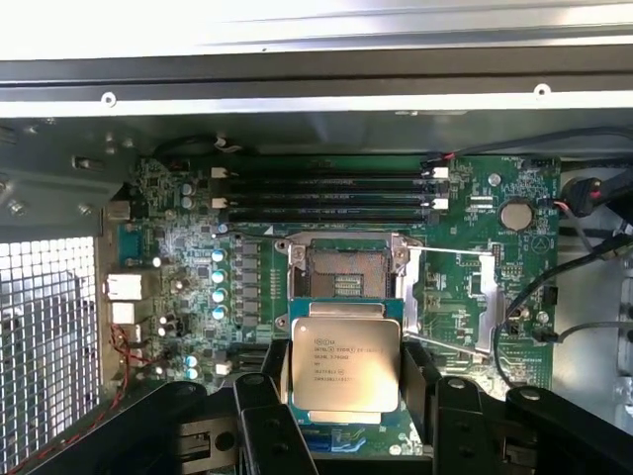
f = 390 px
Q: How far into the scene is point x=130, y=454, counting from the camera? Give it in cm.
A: Approx. 7.8 cm.
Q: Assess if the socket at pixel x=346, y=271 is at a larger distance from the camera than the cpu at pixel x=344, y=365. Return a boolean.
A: True
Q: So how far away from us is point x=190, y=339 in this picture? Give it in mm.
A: Approx. 293 mm.
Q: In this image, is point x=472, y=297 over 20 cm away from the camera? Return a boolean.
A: True
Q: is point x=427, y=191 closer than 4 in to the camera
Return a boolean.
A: False
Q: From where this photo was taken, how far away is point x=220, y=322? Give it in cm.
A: Approx. 28.9 cm.
